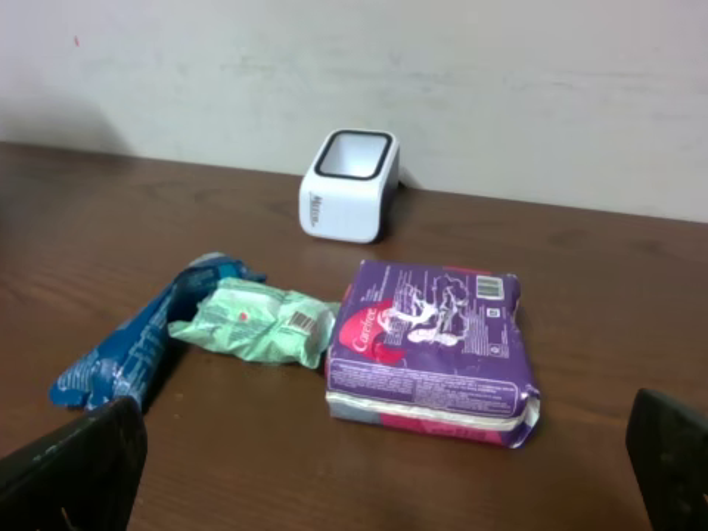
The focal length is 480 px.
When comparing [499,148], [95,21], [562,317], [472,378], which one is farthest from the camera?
[95,21]

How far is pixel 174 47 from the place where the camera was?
64.7cm

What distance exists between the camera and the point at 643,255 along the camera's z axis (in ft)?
1.51

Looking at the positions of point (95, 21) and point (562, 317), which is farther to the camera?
point (95, 21)

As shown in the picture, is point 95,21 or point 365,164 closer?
point 365,164

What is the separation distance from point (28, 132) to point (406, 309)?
819 mm

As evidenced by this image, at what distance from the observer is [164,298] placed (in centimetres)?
36.1

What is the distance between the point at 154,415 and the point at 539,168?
471 millimetres

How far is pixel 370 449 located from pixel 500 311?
118mm

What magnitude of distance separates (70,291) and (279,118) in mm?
336

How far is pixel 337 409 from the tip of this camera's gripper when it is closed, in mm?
208

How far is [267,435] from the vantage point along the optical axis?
298 millimetres

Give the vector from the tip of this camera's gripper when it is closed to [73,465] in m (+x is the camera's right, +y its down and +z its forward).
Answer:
(-0.048, -0.004, -0.020)

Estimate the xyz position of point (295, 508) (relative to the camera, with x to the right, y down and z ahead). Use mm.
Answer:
(-31, 129, 256)

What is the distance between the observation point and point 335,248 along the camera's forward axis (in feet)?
1.63

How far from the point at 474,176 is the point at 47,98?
0.68 metres

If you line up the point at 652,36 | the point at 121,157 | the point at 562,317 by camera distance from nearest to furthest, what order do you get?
the point at 562,317 → the point at 652,36 → the point at 121,157

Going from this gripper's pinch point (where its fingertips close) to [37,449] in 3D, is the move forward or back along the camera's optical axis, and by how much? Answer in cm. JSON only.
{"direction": "back", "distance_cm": 2.2}

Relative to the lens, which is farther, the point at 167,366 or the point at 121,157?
the point at 121,157

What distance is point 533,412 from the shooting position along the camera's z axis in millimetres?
266

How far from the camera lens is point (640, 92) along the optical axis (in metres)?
0.48

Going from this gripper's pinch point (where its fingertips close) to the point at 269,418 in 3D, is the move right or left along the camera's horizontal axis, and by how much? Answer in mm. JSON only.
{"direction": "left", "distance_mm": 59}

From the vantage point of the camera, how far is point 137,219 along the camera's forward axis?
0.57 meters

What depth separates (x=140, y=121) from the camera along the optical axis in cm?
73.0

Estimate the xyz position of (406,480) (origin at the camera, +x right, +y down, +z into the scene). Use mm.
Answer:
(30, 121, 267)

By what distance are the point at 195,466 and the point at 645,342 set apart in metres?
0.33

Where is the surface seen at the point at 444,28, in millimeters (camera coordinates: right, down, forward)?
(100, -259, 515)
